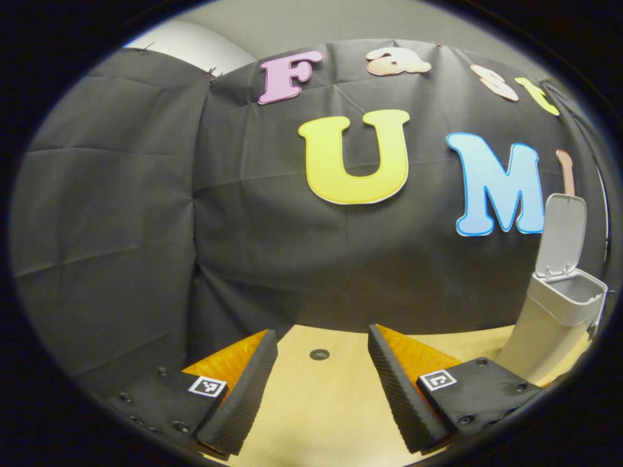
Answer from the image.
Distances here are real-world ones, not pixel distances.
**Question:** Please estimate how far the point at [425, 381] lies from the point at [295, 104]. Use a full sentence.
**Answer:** The vector from the point at [425, 381] to the point at [295, 104] has a length of 879mm.

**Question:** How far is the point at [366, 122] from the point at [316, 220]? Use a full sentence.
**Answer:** The point at [366, 122] and the point at [316, 220] sit about 398mm from each other.

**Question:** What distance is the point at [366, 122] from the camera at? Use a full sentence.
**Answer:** Seen from the camera, the point at [366, 122] lies at a depth of 556mm.

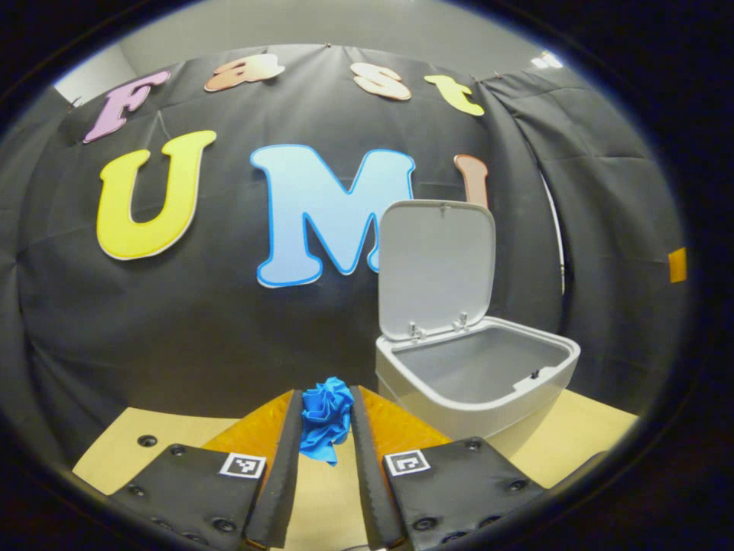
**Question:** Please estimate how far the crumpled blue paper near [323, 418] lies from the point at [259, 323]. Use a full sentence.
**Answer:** The vector from the crumpled blue paper near [323, 418] to the point at [259, 323] has a length of 384mm.

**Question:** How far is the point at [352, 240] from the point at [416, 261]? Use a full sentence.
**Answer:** The point at [352, 240] and the point at [416, 261] sit about 189mm from each other.

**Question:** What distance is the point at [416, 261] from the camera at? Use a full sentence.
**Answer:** Seen from the camera, the point at [416, 261] lies at a depth of 324mm.

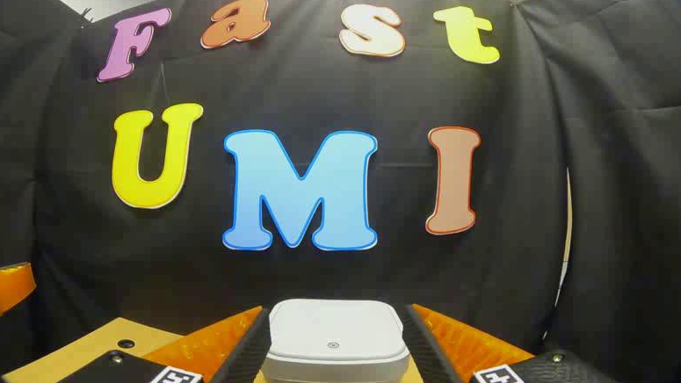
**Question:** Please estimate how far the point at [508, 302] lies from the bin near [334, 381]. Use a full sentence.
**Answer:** The vector from the point at [508, 302] to the bin near [334, 381] has a length of 587mm.

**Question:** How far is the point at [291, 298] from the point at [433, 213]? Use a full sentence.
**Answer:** The point at [291, 298] and the point at [433, 213] sit about 407mm from each other.

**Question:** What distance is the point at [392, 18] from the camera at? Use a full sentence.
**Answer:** Seen from the camera, the point at [392, 18] lies at a depth of 665mm.

